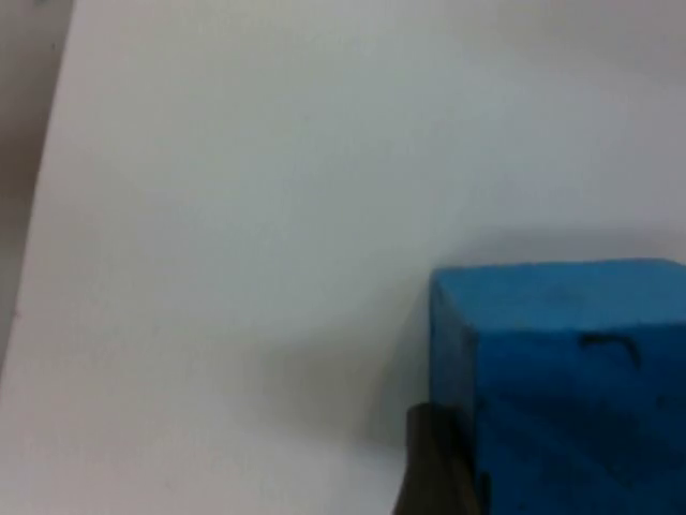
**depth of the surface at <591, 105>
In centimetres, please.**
Maybe 12.9 centimetres.

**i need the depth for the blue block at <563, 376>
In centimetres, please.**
The depth is 9.4 centimetres.

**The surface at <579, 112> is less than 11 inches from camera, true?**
Yes.

